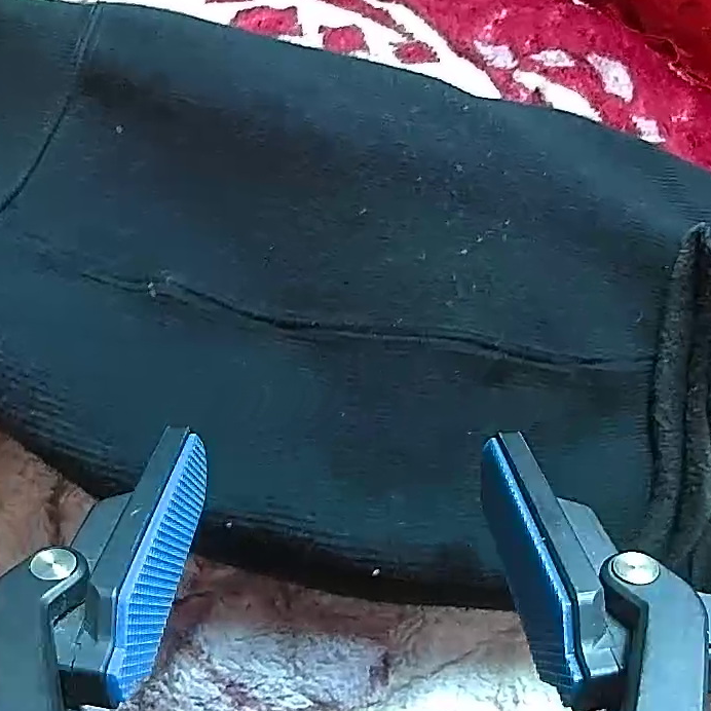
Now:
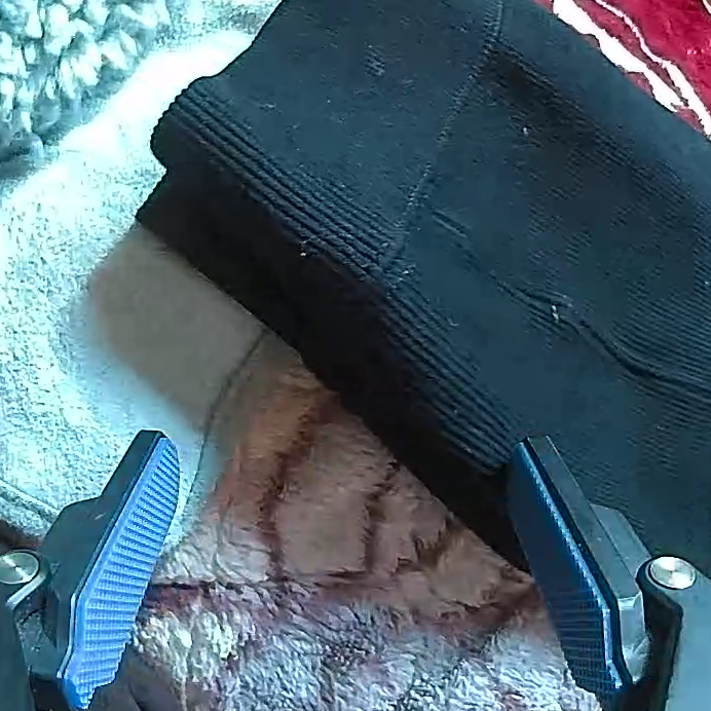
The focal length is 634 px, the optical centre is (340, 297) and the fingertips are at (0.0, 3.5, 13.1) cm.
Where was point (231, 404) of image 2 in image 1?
out of view
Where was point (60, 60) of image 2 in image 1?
out of view
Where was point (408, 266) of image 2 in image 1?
out of view
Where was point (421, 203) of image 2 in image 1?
out of view
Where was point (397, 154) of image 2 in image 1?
out of view
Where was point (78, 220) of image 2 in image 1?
out of view
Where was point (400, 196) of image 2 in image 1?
out of view
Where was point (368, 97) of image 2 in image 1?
out of view
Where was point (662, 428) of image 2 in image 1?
[333, 379]
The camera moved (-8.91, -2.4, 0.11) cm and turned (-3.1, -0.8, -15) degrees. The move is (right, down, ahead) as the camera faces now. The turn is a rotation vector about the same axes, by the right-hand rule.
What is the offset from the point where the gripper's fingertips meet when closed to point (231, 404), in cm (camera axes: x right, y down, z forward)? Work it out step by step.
Match in image 1: out of view, so can't triangulate
Estimated depth: about 14.0 cm
Right of the camera = (x - centre x) * depth / focal length = (231 - 340) * 14.0 / 634 = -2.4 cm
Down from the camera = (y - centre y) * depth / focal length = (404 - 297) * 14.0 / 634 = 2.4 cm
From the fingertips = (right, down, depth) - fingertips = (-2.4, 2.4, 14.0) - (0.0, 3.5, 13.1) = (-2.4, -1.1, 0.9) cm
Between the fingers? maybe
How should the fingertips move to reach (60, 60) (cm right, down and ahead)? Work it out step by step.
Match in image 1: out of view, so can't triangulate
Estimated depth: about 12.3 cm
Right of the camera: about -6.2 cm
Down from the camera: about -5.2 cm
From the fingertips = (right, down, depth) - fingertips = (-6.2, -5.2, 12.3) - (0.0, 3.5, 13.1) = (-6.2, -8.7, -0.8) cm
Between the fingers? no
